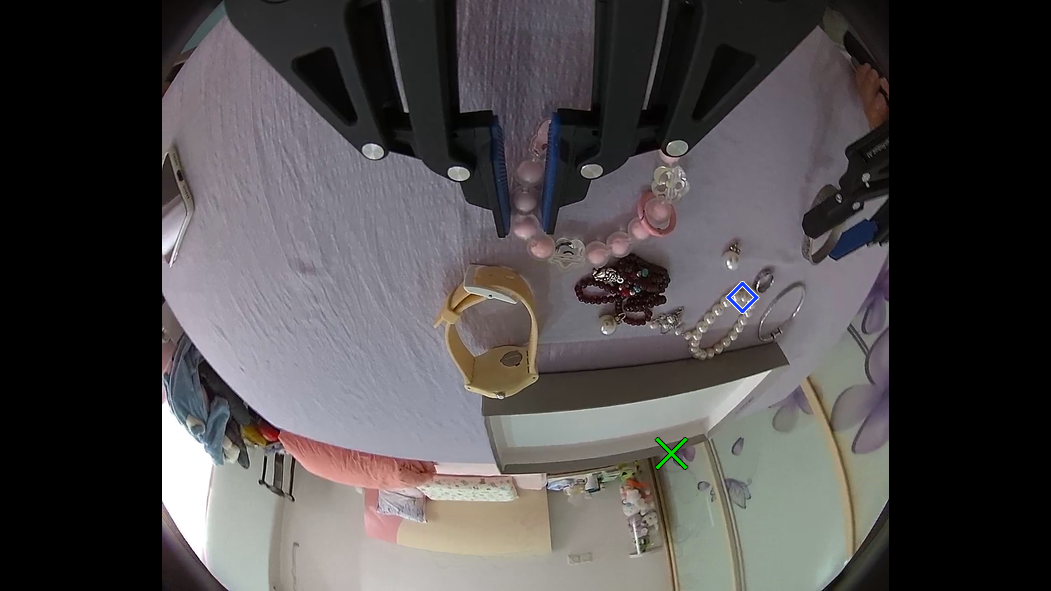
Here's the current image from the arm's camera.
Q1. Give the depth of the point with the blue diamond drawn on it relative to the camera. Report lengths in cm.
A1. Looks like 16.7 cm.

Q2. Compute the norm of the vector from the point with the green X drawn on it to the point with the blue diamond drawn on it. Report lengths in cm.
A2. Around 200.9 cm, point to point.

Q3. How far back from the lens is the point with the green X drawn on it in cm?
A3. Roughly 158.1 cm from the viewpoint.

